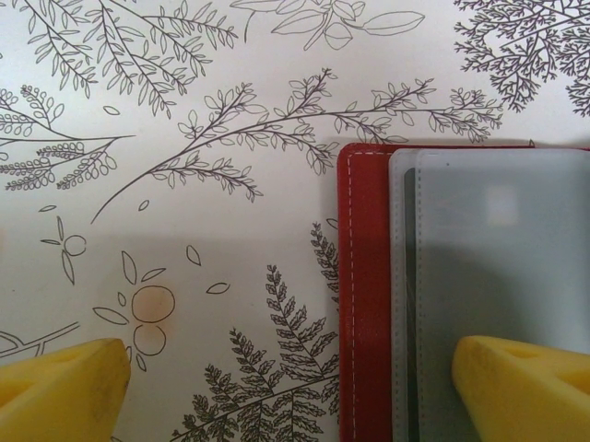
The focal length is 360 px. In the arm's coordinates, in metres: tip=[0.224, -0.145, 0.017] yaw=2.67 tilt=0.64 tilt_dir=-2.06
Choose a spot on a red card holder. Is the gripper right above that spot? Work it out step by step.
Red card holder: at (363, 163)
Where the gripper would land: (304, 348)
Error right in the picture ≈ 0.018 m
Error up in the picture ≈ 0.051 m
Picture right, in the arm's axes = (cos(yaw), sin(yaw)) = (cos(2.67), sin(2.67)) = (-0.891, 0.454)
Picture up, in the arm's axes = (-sin(yaw), cos(yaw)) = (-0.454, -0.891)
Move = error right · picture right + error up · picture up = 0.018 · (-0.891, 0.454) + 0.051 · (-0.454, -0.891) = (-0.039, -0.037) m
Goal = tip + move = (0.224, -0.145) + (-0.039, -0.037) = (0.185, -0.182) m
Distance to move = √((-0.039)² + (-0.037)²) = 0.054 m
Lined up (within 0.02 m)? 0.054 ≥ 0.02, so no
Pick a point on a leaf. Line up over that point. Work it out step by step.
Leaf: at (390, 23)
Where the gripper would land: (304, 348)
Error right in the picture ≈ 0.031 m
Error up in the picture ≈ 0.102 m
Picture right, in the arm's axes = (cos(yaw), sin(yaw)) = (cos(2.67), sin(2.67)) = (-0.891, 0.454)
Picture up, in the arm's axes = (-sin(yaw), cos(yaw)) = (-0.454, -0.891)
Move = error right · picture right + error up · picture up = 0.031 · (-0.891, 0.454) + 0.102 · (-0.454, -0.891) = (-0.074, -0.077) m
Goal = tip + move = (0.224, -0.145) + (-0.074, -0.077) = (0.150, -0.222) m
Distance to move = √((-0.074)² + (-0.077)²) = 0.107 m
Lined up already (within 0.02 m)? 0.107 ≥ 0.02, so no
